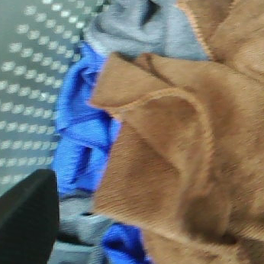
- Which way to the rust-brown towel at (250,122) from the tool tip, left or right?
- Right
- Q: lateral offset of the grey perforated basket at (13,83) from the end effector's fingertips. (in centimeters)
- Left by 8.2 centimeters
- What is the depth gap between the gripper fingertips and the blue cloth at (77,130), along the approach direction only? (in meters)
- Roughly 0.130 meters
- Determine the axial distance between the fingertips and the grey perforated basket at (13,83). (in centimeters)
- Roughly 9.0 centimeters
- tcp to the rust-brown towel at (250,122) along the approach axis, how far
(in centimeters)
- Roughly 7.6 centimeters
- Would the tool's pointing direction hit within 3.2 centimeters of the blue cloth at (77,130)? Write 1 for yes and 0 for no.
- 0
